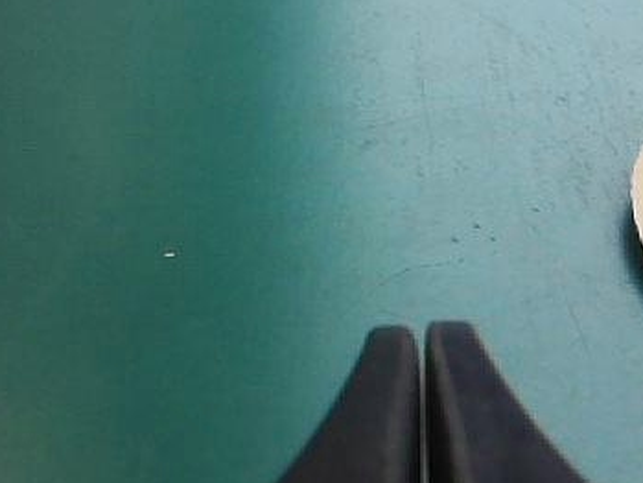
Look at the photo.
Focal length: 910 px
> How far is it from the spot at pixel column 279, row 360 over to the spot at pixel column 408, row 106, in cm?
Close to 17.5cm.
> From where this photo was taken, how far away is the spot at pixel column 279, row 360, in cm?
Close to 35.1cm.
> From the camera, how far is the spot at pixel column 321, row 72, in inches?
19.4in from the camera.
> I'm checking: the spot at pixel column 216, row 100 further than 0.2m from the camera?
Yes.
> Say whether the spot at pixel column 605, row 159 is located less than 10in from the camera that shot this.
No.
